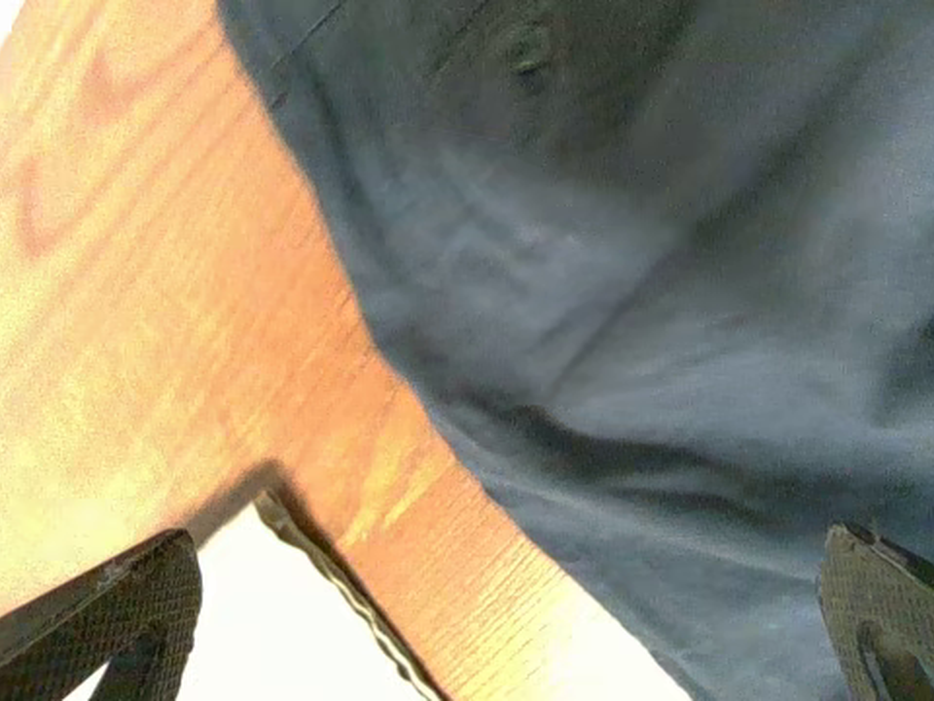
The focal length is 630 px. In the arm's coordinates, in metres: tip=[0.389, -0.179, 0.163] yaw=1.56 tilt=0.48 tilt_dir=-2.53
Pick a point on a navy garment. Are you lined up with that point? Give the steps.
Navy garment: at (732, 230)
Going straight down, the gripper lands at: (611, 440)
Error right in the image ≈ 0.035 m
Error up in the image ≈ 0.063 m
Image right, in the arm's axes = (cos(yaw), sin(yaw)) = (cos(1.56), sin(1.56)) = (0.011, 1.000)
Image up, in the arm's axes = (-sin(yaw), cos(yaw)) = (-1.000, 0.011)
Move = error right * image right + error up * image up = 0.035 * (0.011, 1.000) + 0.063 * (-1.000, 0.011) = (-0.063, 0.036) m
New position = tip + move = (0.389, -0.179) + (-0.063, 0.036) = (0.326, -0.143) m
Distance to move = sqrt((-0.063)^2 + 0.036^2) = 0.073 m
Lined up (within 0.02 m)? 0.073 >= 0.02, so no
